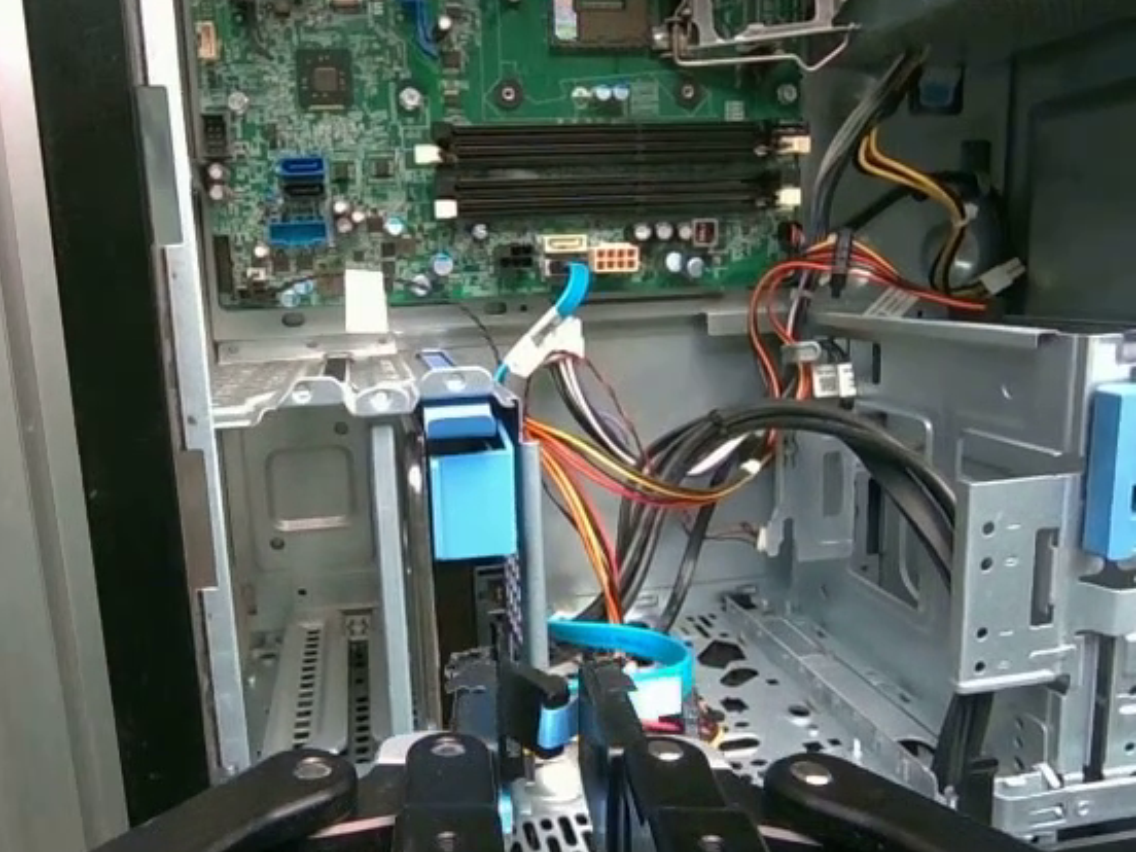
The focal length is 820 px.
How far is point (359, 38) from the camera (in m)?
0.316
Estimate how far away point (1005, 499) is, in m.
0.218
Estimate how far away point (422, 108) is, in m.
0.323
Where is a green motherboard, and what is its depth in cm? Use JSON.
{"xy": [443, 105], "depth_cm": 32.3}
